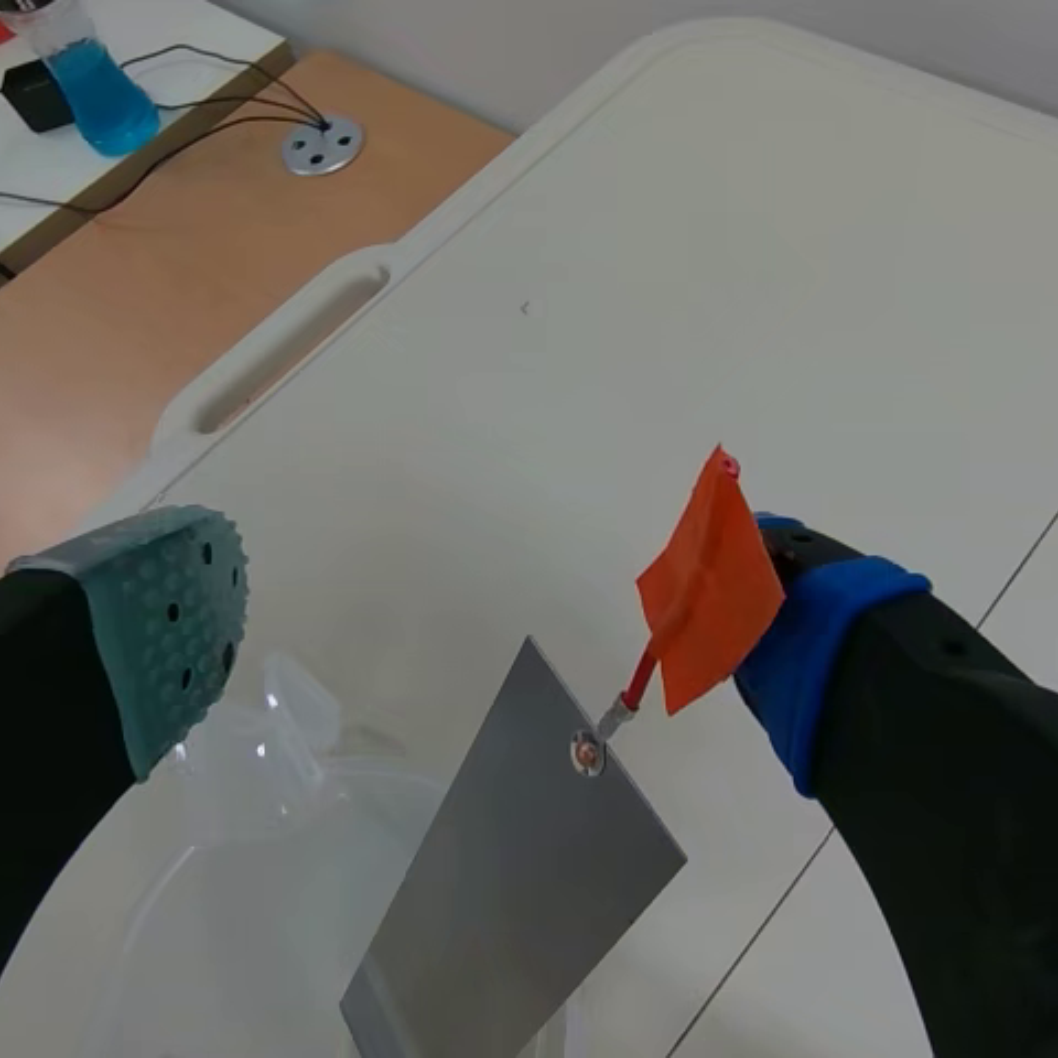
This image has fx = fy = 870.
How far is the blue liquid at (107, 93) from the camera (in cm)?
76.5
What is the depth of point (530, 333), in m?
0.346
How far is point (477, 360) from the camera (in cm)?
34.2
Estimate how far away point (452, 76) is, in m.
0.738
